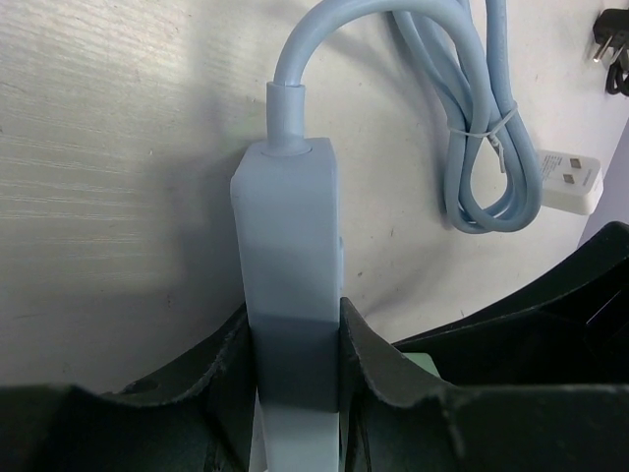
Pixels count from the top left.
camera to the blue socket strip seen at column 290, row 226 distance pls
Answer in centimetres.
The blue socket strip seen at column 290, row 226 sits about 10.0 cm away.
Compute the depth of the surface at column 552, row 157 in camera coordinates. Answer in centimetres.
It's about 31.4 cm away.
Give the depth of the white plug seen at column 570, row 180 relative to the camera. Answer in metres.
The camera is 0.305 m from the white plug seen at column 570, row 180.
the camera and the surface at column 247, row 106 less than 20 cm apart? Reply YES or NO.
YES
